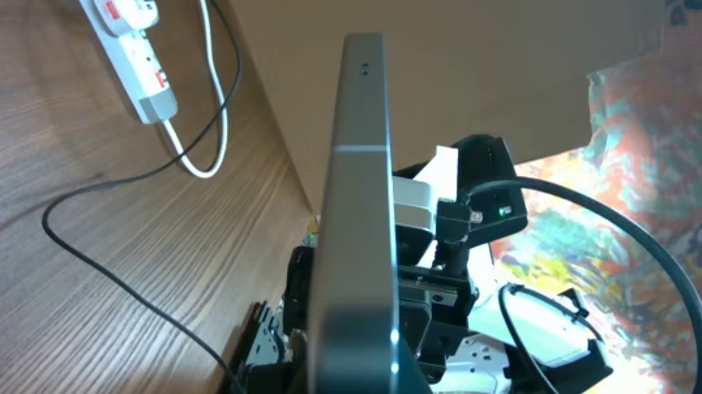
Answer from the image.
deeper object, the point at column 155, row 305 vs the point at column 291, row 316: The point at column 155, row 305
farther from lens, the point at column 388, row 260 or the point at column 108, row 175: The point at column 108, row 175
farther-by the point at column 591, row 292 vs the point at column 170, row 299: 84 inches
3D dist the point at column 155, row 305 to the point at column 296, row 0: 24 inches
the point at column 296, row 0 range from camera: 32 inches
est. distance the point at column 388, row 260 to the point at column 591, row 292: 120 inches
